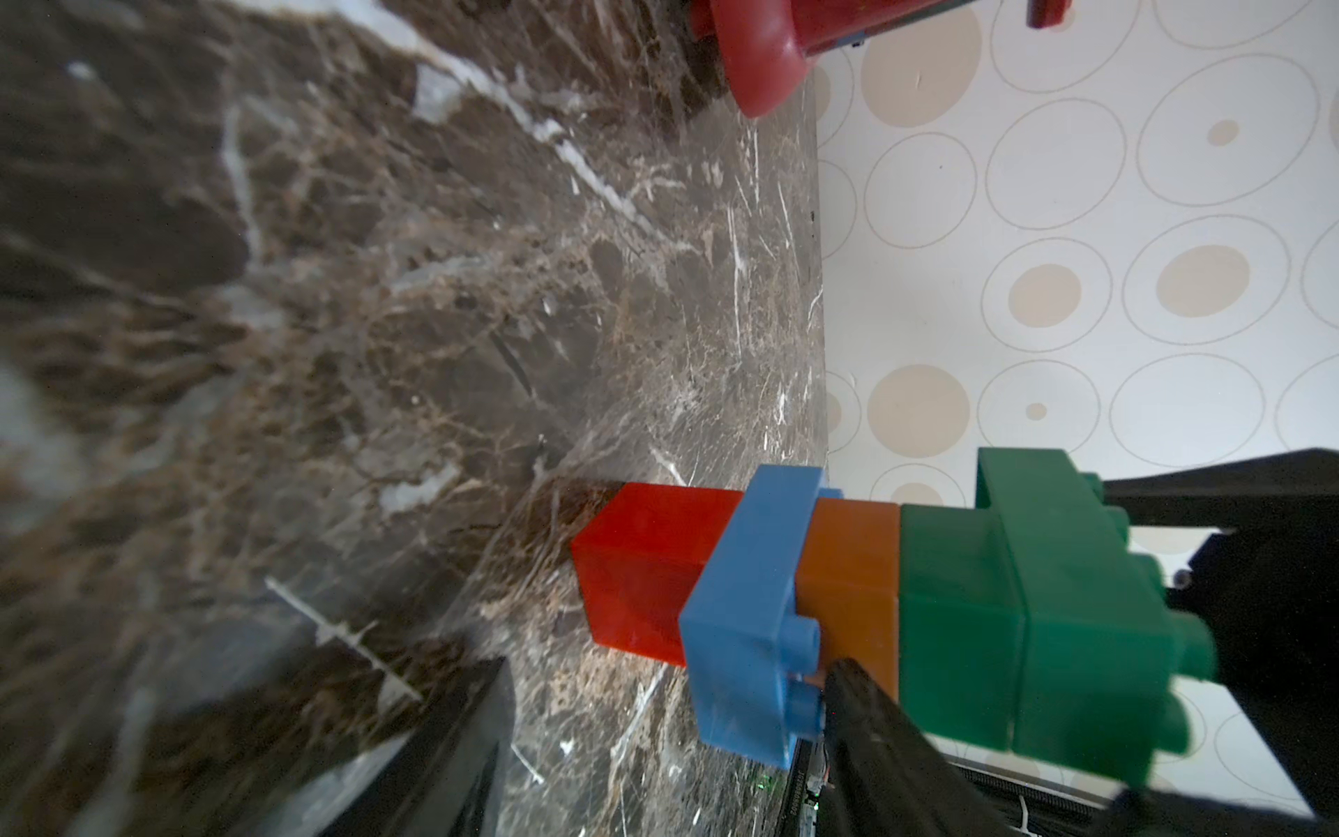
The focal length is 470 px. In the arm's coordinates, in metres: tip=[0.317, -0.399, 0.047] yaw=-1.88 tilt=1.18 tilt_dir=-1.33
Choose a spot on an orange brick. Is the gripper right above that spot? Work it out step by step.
Orange brick: at (853, 573)
Where the gripper would land: (663, 683)
Error right in the image ≈ 0.015 m
Error up in the image ≈ 0.021 m
Image right, in the arm's axes = (cos(yaw), sin(yaw)) = (cos(-1.88), sin(-1.88)) = (-0.304, -0.953)
Image up, in the arm's axes = (-sin(yaw), cos(yaw)) = (0.953, -0.304)
Move = error right * image right + error up * image up = 0.015 * (-0.304, -0.953) + 0.021 * (0.953, -0.304) = (0.015, -0.021) m
Target = tip + move = (0.317, -0.399) + (0.015, -0.021) = (0.332, -0.420) m
Distance to move = sqrt(0.015^2 + (-0.021)^2) = 0.026 m
Lined up (within 0.02 m)? 0.026 >= 0.02, so no
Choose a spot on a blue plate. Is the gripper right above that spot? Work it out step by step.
Blue plate: at (746, 616)
Where the gripper would land: (663, 683)
Error right in the image ≈ 0.000 m
Error up in the image ≈ 0.016 m
Image right, in the arm's axes = (cos(yaw), sin(yaw)) = (cos(-1.88), sin(-1.88)) = (-0.304, -0.953)
Image up, in the arm's axes = (-sin(yaw), cos(yaw)) = (0.953, -0.304)
Move = error right * image right + error up * image up = 0.000 * (-0.304, -0.953) + 0.016 * (0.953, -0.304) = (0.015, -0.005) m
Target = tip + move = (0.317, -0.399) + (0.015, -0.005) = (0.332, -0.404) m
Distance to move = sqrt(0.015^2 + (-0.005)^2) = 0.016 m
Lined up (within 0.02 m)? 0.016 < 0.02, so yes
